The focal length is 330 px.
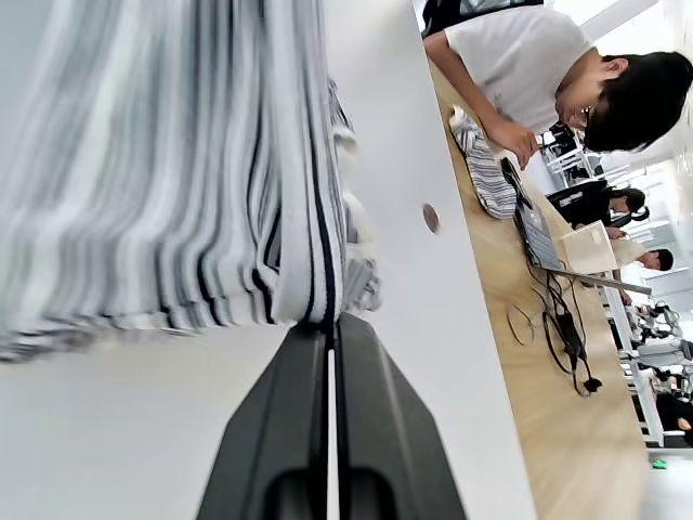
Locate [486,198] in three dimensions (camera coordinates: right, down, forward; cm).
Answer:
(29.5, -17.4, 68.2)

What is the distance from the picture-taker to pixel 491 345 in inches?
18.31

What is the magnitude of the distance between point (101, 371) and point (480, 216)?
0.634m

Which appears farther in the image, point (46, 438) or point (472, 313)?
point (472, 313)

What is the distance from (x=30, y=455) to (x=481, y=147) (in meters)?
0.831

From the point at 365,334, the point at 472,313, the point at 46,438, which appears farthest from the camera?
the point at 472,313

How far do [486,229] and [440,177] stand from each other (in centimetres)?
18.1

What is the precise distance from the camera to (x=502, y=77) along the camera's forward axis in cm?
84.1

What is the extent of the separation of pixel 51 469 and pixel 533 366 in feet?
2.123

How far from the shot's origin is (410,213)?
1.398ft

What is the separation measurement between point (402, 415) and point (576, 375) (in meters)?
0.872

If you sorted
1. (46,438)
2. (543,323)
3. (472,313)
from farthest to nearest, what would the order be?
(543,323) > (472,313) > (46,438)

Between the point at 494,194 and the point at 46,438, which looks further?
the point at 494,194

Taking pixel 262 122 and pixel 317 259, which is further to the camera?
pixel 262 122

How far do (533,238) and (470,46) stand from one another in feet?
1.652

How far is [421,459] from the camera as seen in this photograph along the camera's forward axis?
0.056 metres

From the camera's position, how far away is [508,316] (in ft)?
1.888

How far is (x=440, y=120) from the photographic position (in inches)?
23.76

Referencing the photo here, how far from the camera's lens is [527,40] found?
31.78 inches

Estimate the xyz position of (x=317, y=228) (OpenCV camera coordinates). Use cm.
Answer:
(-0.8, -1.6, 9.7)

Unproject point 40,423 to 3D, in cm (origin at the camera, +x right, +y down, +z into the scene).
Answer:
(-13.1, 6.1, 14.0)

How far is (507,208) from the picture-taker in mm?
737

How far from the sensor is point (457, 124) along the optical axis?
67.7 cm
